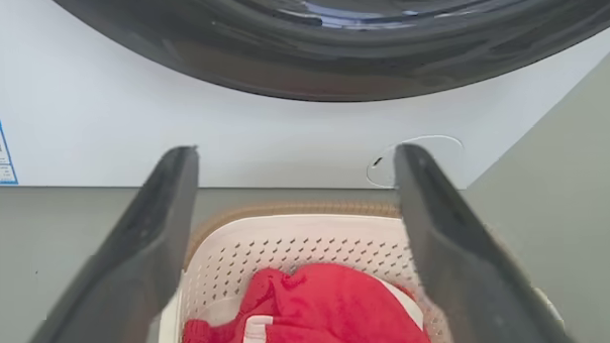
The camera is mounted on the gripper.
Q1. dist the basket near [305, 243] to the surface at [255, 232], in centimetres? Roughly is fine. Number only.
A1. 5

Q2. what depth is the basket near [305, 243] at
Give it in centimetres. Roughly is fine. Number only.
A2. 44

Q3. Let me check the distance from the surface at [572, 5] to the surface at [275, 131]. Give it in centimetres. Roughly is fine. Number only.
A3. 27

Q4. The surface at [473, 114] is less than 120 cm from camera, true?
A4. yes

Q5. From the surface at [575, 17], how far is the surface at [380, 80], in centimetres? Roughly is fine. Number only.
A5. 15

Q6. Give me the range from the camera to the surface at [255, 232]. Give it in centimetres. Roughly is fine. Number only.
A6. 41

